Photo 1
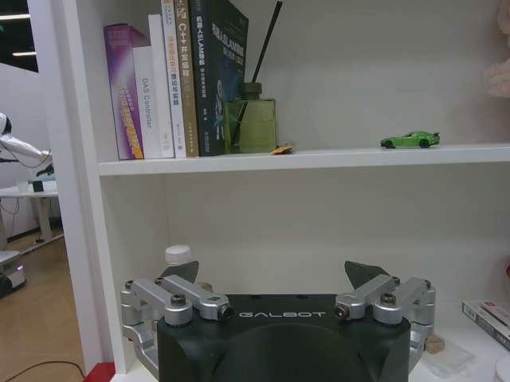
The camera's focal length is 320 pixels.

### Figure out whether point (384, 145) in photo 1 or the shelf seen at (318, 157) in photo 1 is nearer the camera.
shelf seen at (318, 157) in photo 1

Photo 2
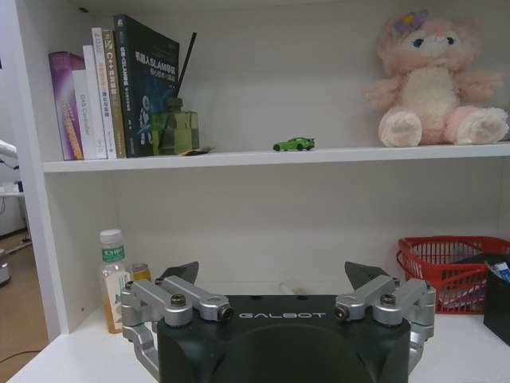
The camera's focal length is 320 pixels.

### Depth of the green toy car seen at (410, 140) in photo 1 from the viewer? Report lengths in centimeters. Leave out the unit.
46.5

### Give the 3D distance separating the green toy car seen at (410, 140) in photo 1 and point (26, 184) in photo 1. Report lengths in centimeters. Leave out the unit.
343.4

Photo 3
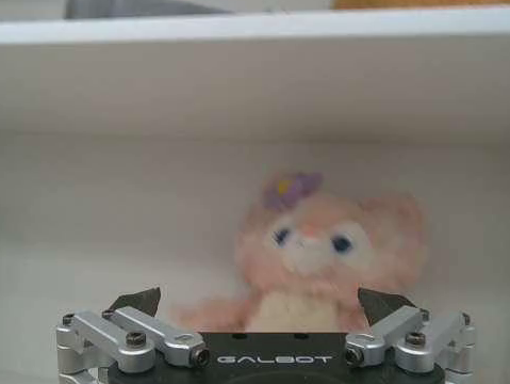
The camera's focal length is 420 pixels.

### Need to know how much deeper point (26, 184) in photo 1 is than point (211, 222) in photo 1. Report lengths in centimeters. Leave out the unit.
222.5

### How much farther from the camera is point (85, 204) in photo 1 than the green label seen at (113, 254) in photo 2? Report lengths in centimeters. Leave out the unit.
11.7

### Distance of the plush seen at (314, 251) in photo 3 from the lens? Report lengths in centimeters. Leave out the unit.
37.4

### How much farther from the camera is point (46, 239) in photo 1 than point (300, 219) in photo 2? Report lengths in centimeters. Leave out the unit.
280.9

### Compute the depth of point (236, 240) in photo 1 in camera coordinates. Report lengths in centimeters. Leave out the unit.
70.2

